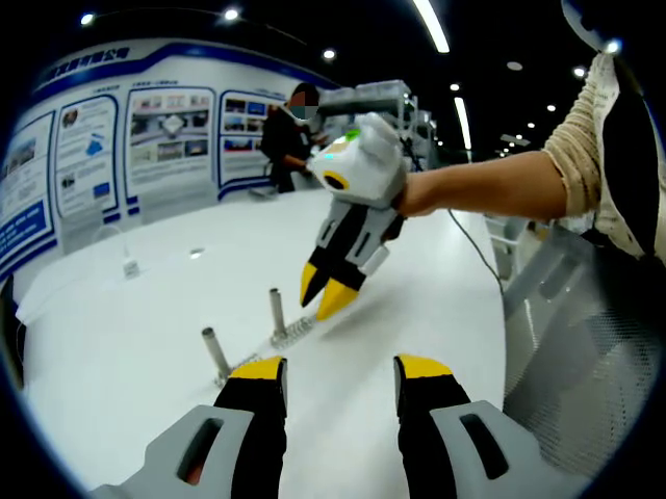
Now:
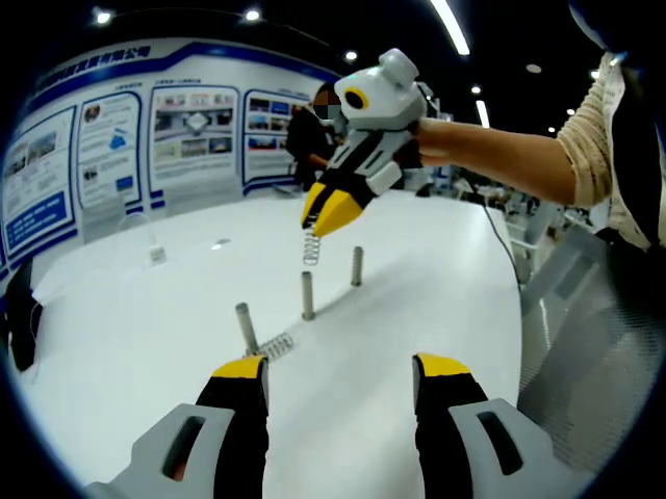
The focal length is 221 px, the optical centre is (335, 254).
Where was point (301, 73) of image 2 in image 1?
[278, 72]
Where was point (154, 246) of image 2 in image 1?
[127, 260]
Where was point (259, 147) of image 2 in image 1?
[235, 148]
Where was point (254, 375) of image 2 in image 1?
on the gripper
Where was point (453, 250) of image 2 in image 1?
[431, 251]
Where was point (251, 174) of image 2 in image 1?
[226, 176]
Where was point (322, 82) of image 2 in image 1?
[298, 82]
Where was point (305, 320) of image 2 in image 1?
[277, 337]
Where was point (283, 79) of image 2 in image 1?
[260, 79]
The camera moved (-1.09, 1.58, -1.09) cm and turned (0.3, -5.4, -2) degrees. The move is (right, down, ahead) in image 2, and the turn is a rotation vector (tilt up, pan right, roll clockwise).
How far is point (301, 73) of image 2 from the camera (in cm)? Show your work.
In image 1: (278, 72)
Lens distortion: too large to triangulate
Estimated depth: about 207.9 cm
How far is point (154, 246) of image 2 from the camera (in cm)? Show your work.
In image 1: (127, 260)
Lens distortion: too large to triangulate
Estimated depth: about 34.1 cm
